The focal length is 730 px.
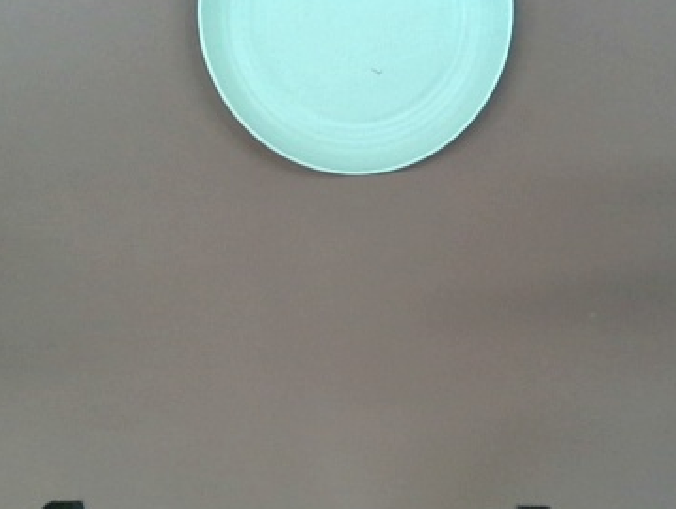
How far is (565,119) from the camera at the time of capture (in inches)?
22.19

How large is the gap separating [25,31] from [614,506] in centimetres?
64.9

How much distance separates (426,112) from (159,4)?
0.215 meters

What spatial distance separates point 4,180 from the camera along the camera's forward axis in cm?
58.7

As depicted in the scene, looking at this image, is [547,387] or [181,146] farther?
[547,387]

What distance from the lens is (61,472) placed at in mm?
668

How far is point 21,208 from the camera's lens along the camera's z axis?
594mm

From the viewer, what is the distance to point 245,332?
24.54 inches

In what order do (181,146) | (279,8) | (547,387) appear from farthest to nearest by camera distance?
(547,387) > (181,146) > (279,8)

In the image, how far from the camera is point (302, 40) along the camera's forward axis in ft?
1.792

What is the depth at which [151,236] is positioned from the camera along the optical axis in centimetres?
59.9

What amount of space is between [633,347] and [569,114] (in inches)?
8.37

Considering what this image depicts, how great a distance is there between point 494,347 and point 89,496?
1.296 feet

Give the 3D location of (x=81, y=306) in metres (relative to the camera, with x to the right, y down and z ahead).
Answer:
(-0.216, 0.044, 0.619)

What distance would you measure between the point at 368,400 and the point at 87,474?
267mm

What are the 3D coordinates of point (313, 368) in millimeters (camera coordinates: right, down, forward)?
(-21, 99, 632)

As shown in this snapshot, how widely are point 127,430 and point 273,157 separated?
11.12 inches

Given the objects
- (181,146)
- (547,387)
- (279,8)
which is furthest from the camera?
(547,387)

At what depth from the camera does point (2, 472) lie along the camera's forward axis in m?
0.669

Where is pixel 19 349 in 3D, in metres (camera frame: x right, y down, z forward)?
(-0.274, 0.082, 0.632)

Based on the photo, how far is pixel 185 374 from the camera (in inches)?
25.04

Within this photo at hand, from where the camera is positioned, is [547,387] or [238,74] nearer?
[238,74]

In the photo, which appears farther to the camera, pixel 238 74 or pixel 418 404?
pixel 418 404
